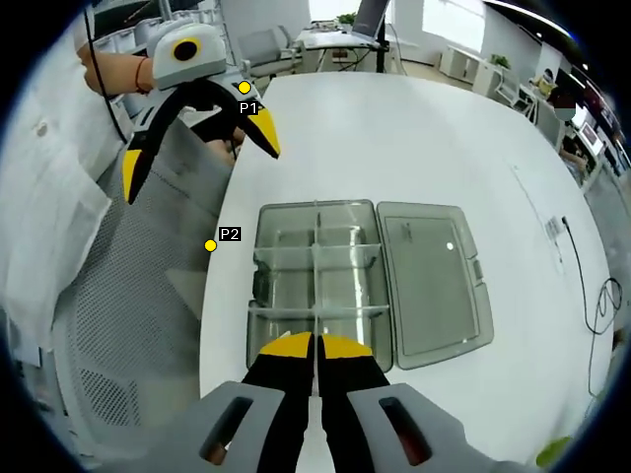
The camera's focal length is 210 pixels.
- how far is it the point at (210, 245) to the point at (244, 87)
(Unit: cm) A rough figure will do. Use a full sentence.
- A straight line from the point at (210, 245) to the point at (244, 87) would be 22 centimeters long.
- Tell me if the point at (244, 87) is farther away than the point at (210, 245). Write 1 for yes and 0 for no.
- 0
